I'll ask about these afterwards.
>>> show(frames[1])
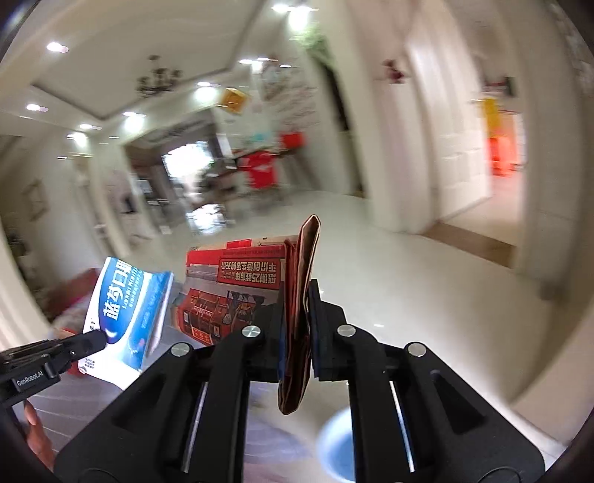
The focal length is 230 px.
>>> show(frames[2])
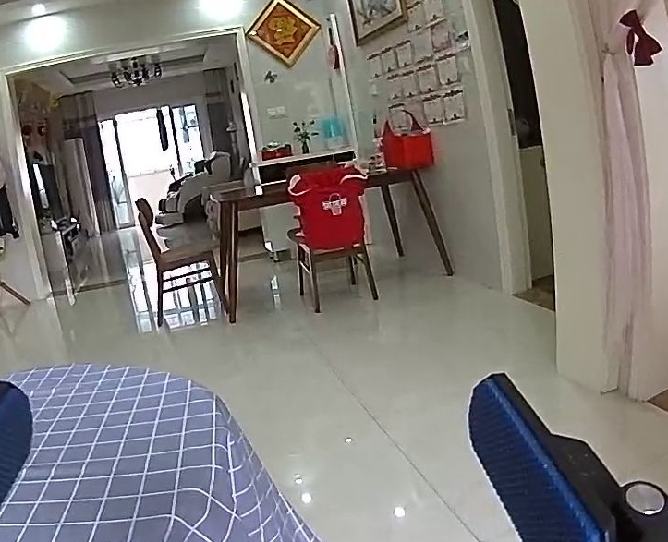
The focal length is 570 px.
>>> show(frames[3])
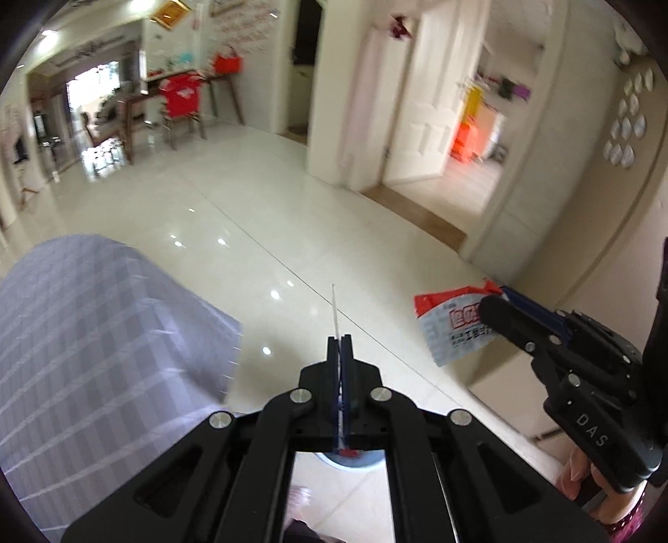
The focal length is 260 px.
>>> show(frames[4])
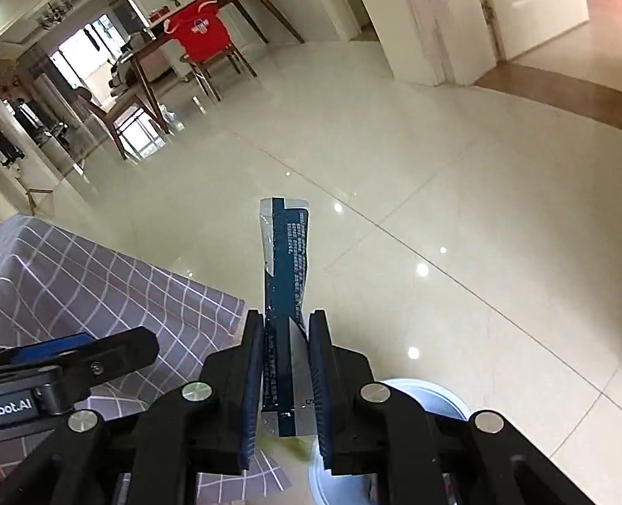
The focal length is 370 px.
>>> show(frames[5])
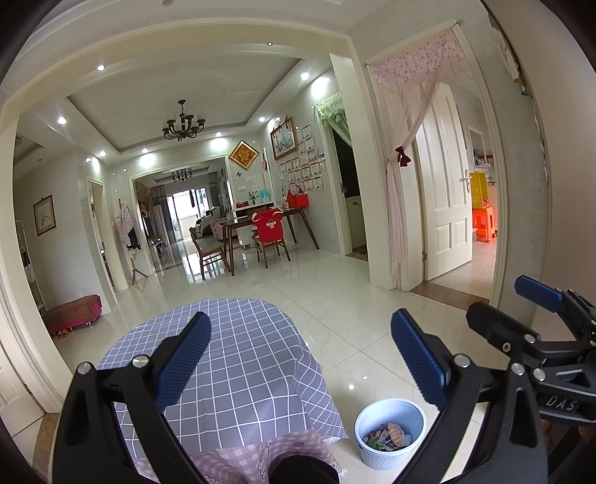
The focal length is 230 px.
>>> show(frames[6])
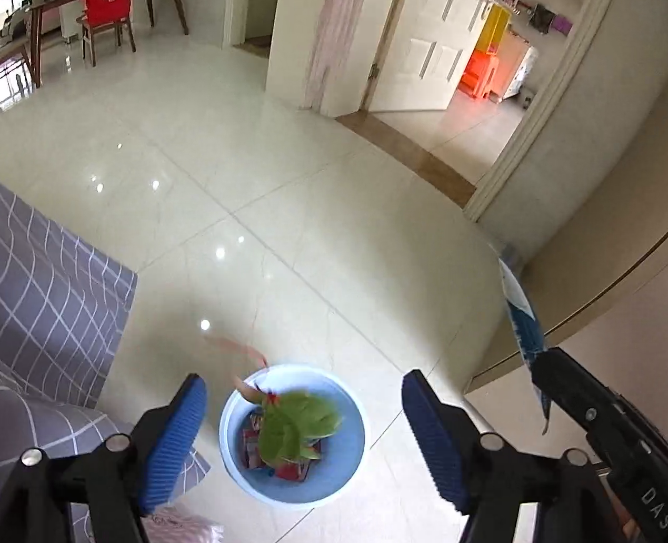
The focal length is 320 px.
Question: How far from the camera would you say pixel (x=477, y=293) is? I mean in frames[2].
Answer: Maybe 3.11 m.

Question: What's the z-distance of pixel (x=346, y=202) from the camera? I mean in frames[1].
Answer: It's about 2.52 m away.

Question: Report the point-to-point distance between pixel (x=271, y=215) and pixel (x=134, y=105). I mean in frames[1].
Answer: ~3.32 m

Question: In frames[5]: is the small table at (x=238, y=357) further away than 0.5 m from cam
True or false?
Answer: False

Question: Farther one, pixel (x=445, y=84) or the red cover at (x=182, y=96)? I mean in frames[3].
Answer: Probably the red cover at (x=182, y=96).

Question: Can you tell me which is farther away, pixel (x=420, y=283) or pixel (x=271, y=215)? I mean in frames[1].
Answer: The more distant is pixel (x=271, y=215).

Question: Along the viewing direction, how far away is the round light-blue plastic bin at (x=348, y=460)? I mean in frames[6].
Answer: The camera is 0.49 m from the round light-blue plastic bin at (x=348, y=460).

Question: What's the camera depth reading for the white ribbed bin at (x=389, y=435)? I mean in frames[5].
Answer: It's 0.62 m away.

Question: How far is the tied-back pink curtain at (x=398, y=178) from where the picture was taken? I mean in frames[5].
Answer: Approximately 1.59 m.

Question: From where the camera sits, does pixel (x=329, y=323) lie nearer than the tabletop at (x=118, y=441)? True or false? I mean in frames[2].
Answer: False

